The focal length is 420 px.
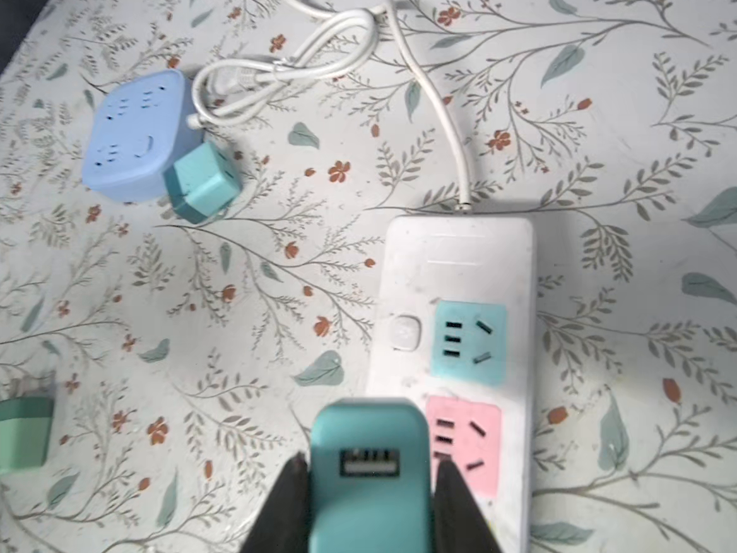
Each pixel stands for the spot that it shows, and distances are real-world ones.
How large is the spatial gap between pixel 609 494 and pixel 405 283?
0.126 metres

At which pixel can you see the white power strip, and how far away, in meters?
[459,264], 0.213 meters

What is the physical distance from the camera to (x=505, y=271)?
0.669ft

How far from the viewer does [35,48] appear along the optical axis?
0.493 metres

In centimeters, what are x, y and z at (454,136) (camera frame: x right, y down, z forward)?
(5.0, -7.7, 24.3)

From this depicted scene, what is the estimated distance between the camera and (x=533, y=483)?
0.205 metres

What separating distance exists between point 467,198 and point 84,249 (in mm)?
325

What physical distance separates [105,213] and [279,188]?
0.174 m

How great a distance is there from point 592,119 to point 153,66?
15.38 inches

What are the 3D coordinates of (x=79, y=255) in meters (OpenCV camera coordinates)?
(-0.246, -0.018, 0.364)

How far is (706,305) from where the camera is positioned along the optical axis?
198mm

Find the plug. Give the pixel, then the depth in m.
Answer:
(371, 519), 0.088 m

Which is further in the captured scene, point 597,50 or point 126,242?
point 126,242

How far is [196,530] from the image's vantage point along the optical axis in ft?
0.855

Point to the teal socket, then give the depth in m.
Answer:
[469,339], 0.202 m

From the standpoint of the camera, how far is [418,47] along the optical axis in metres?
0.295

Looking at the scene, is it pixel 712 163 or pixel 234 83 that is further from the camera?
pixel 234 83

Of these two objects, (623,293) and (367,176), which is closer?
(623,293)

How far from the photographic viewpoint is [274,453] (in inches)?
10.06

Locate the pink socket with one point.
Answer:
(465, 440)

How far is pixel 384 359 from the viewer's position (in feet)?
0.707
